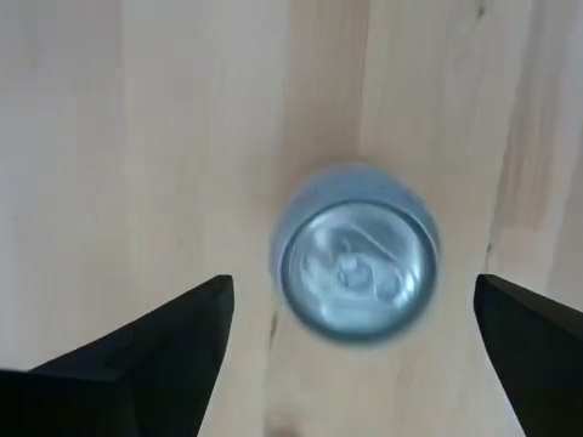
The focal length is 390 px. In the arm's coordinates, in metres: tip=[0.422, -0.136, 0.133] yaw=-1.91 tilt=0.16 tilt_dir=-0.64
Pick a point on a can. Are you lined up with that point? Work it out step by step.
Can: pixel (354, 256)
Spot straight below the gripper: (340, 265)
Error right in the picture ≈ 0.005 m
Error up in the picture ≈ 0.003 m
Picture right, in the arm's axes = (cos(yaw), sin(yaw)) = (cos(-1.91), sin(-1.91)) = (-0.333, -0.943)
Picture up, in the arm's axes = (-sin(yaw), cos(yaw)) = (0.943, -0.333)
Move = error right × picture right + error up × picture up = 0.005 × (-0.333, -0.943) + 0.003 × (0.943, -0.333) = (0.001, -0.006) m
Goal = tip + move = (0.422, -0.136) + (0.001, -0.006) = (0.423, -0.142) m
Distance to move = √(0.001² + (-0.006)²) = 0.006 m
Lined up (within 0.02 m)? 0.006 < 0.02, so yes
